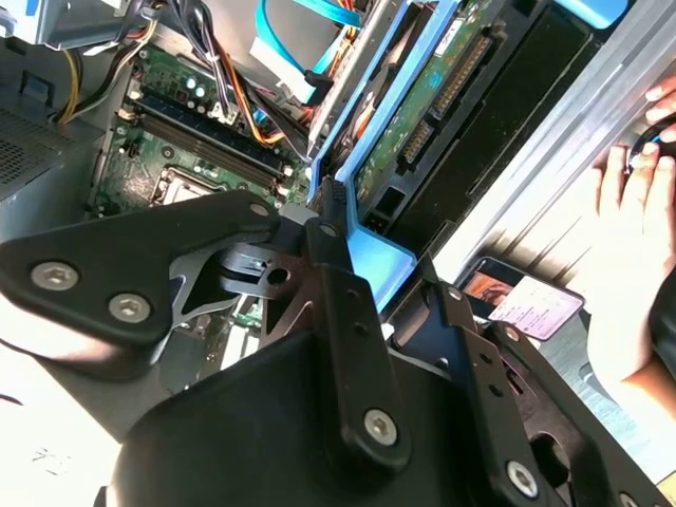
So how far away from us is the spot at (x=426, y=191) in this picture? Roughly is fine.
I'd estimate 13 cm.
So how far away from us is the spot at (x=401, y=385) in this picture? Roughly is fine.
I'd estimate 8 cm.
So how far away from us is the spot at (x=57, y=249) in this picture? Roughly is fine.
I'd estimate 7 cm.
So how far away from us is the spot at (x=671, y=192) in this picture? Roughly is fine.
I'd estimate 38 cm.
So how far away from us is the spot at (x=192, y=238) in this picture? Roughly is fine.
I'd estimate 9 cm.
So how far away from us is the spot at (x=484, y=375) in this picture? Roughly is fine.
I'd estimate 9 cm.
